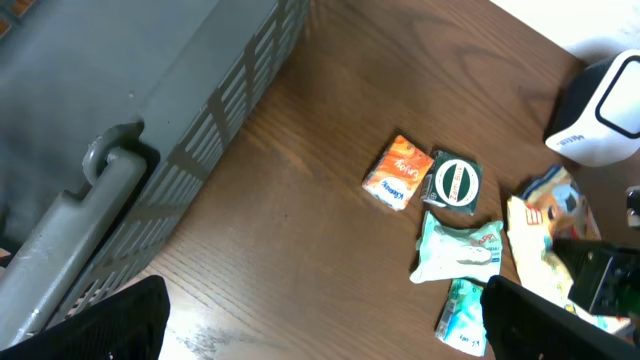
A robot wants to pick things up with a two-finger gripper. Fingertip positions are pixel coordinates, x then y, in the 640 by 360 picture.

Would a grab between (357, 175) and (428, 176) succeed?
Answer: No

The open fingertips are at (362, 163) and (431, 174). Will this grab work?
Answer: No

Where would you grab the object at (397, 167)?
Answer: [[361, 167], [409, 205]]

